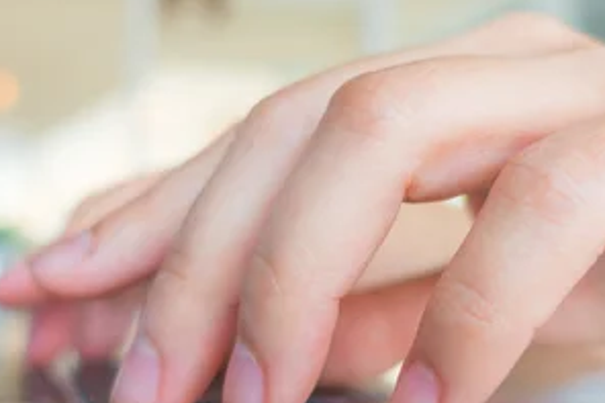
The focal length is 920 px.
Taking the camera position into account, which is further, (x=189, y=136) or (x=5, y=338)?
(x=189, y=136)

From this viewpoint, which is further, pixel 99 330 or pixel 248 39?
pixel 248 39

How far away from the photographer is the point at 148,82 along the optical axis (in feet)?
15.6

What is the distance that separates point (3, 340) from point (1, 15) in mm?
4172

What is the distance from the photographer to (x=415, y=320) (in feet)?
1.68

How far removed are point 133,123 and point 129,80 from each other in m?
0.22

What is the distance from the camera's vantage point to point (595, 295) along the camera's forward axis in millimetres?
542

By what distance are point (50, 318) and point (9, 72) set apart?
4934 millimetres

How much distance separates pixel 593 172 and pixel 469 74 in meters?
0.08

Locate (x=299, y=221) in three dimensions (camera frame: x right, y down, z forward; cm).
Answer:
(0, 1, 36)

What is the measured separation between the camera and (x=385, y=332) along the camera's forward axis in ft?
1.65

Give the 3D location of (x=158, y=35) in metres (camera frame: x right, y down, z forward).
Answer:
(-0.73, -0.84, 4.82)

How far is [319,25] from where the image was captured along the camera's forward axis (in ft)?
17.8

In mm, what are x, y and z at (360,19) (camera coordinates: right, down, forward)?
(330, -1014, 5163)

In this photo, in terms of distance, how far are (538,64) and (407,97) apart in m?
0.07

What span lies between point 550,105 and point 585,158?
7cm

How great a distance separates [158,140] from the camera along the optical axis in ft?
15.5

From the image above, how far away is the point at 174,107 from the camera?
4.83 metres

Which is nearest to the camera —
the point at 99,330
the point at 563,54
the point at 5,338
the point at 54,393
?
the point at 563,54

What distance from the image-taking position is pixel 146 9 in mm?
4665

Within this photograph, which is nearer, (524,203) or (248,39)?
(524,203)

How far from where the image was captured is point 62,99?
543 centimetres

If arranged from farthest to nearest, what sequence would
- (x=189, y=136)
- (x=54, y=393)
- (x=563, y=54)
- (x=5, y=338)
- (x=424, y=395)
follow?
1. (x=189, y=136)
2. (x=5, y=338)
3. (x=54, y=393)
4. (x=563, y=54)
5. (x=424, y=395)
